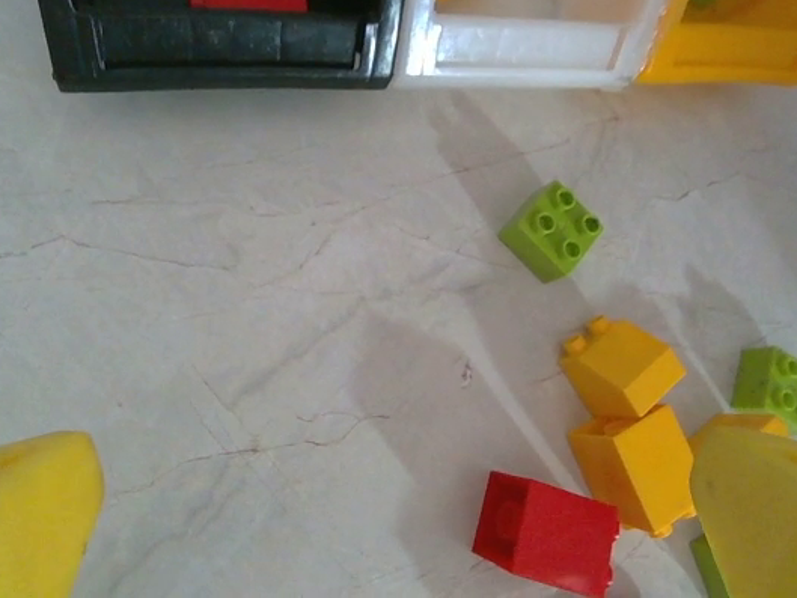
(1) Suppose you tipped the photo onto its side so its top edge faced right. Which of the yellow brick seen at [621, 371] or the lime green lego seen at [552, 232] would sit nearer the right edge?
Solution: the lime green lego
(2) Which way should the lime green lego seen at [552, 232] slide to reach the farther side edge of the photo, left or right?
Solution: left
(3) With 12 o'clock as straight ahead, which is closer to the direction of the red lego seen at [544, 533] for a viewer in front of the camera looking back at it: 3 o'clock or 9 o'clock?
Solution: 9 o'clock
